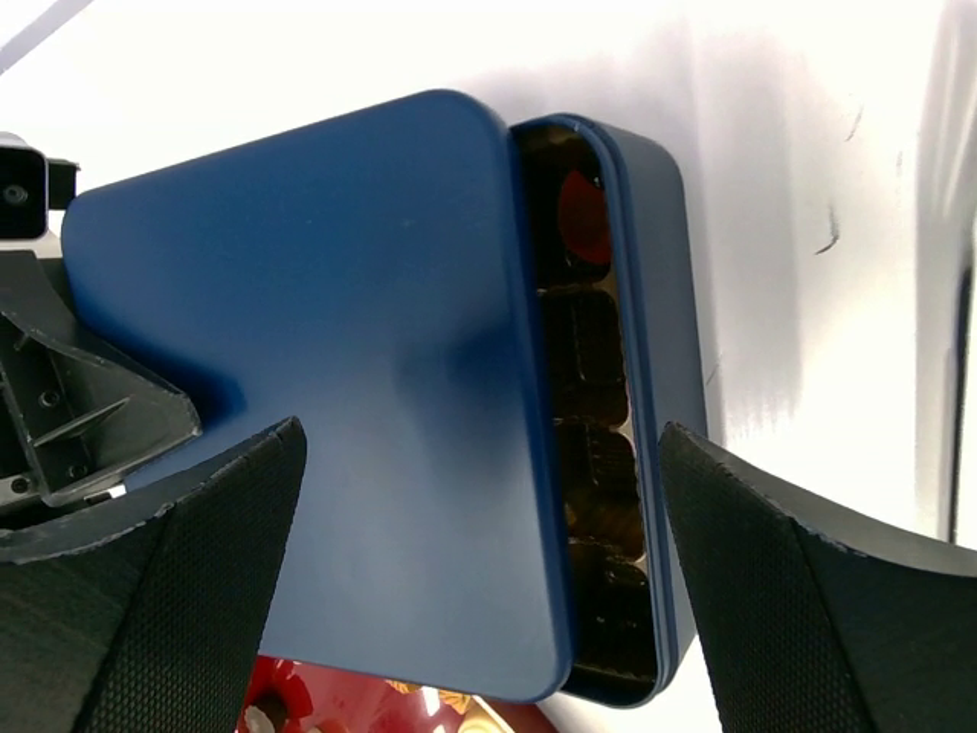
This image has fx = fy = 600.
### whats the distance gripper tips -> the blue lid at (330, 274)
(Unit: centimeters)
approx 6.8 cm

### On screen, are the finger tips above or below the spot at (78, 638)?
In the frame, the finger tips are above the spot at (78, 638).

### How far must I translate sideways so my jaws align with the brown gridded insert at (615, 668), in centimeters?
4.4 cm right, more or less.

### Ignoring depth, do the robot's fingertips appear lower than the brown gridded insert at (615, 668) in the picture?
No.

